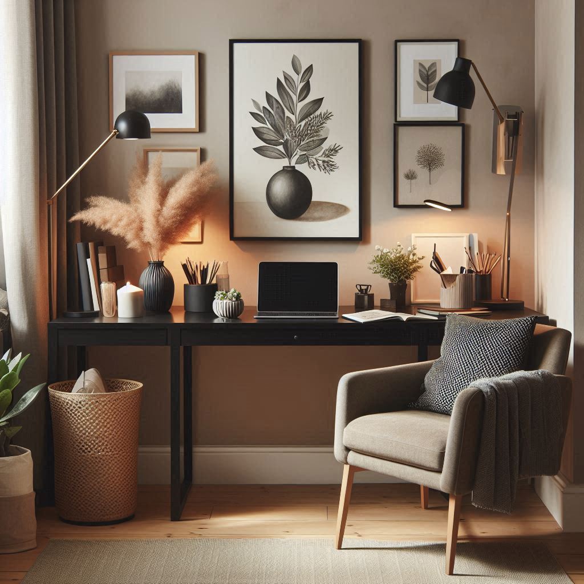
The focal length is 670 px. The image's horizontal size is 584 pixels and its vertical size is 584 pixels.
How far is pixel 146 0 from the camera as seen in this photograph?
303cm

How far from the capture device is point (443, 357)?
99.0 inches

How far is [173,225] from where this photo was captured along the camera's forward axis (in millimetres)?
2846

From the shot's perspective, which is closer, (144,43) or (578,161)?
(578,161)

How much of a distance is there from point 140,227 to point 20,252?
481 millimetres

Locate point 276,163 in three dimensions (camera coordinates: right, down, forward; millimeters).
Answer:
(-71, -582, 3061)

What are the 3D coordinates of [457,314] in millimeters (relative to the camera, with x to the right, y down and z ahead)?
(641, 87, 2605)

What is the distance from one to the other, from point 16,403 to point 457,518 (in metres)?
1.73

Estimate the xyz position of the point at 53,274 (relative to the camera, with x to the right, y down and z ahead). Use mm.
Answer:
(-997, -73, 2812)

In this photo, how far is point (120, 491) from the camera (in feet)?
8.57

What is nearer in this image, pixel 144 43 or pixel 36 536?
pixel 36 536

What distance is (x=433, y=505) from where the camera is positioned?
281cm

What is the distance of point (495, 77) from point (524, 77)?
13 cm

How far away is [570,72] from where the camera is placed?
2.54 m

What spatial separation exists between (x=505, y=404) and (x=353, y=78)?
1.64m

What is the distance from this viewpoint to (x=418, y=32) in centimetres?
302

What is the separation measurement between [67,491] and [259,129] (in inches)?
68.3

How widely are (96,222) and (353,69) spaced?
1.32 m

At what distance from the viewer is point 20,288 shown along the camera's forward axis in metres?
2.63

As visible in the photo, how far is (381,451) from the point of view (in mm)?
2254

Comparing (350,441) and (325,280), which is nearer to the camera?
(350,441)
